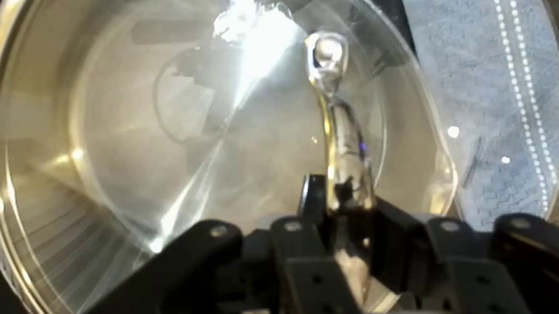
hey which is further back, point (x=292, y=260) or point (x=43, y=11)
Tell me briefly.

Point (x=43, y=11), by depth.

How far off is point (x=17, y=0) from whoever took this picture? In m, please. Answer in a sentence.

I'd estimate 0.162m.

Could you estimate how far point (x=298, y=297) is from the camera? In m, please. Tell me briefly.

Maybe 0.093m.

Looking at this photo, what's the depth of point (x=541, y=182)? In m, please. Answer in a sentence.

I'd estimate 0.370m.

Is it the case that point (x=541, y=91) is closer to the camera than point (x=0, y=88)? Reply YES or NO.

NO.

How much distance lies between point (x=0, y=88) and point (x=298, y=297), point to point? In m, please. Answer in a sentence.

They're about 0.142m apart.

